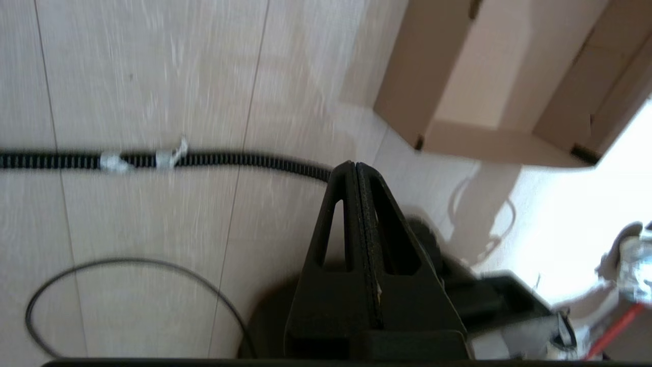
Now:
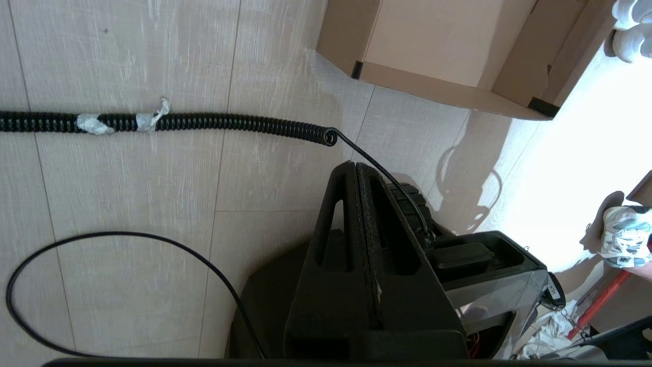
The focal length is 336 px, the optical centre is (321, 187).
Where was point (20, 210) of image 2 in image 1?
[43, 238]
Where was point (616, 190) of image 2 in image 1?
[635, 221]
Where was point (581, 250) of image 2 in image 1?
[596, 277]
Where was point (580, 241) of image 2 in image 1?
[595, 269]
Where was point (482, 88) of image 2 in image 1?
[497, 125]
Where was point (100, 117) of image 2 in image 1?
[121, 155]
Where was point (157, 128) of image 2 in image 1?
[175, 165]
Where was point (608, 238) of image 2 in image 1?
[625, 268]
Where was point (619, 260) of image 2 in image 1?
[636, 291]
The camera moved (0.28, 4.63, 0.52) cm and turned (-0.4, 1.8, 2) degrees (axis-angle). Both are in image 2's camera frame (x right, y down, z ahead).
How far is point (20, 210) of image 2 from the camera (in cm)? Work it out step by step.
In image 1: (43, 238)
Lens distortion: small
Without the rotation = (43, 238) rotated by (0.4, -1.8, -2) degrees = (27, 247)
Disparity in y = 247 - 210 = 37 px
Pixels from centre = 247 - 187 = 60 px
Depth = (focal length × move down - pixels from centre × move ahead) / disparity = (336 × 4.63 - 60 × 0.52) / 37 = (1555.68 - 31.2) / 37 = 1524.48 / 37 = 41.2 cm
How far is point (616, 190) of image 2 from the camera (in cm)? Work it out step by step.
In image 1: (635, 221)
Lens distortion: small
Without the rotation = (635, 221) rotated by (0.4, -1.8, -2) degrees = (617, 207)
Disparity in y = 207 - 190 = 17 px
Pixels from centre = 207 - 187 = 20 px
Depth = (focal length × move down - pixels from centre × move ahead) / disparity = (336 × 4.63 - 20 × 0.52) / 17 = (1555.68 - 10.4) / 17 = 1545.28 / 17 = 90.9 cm
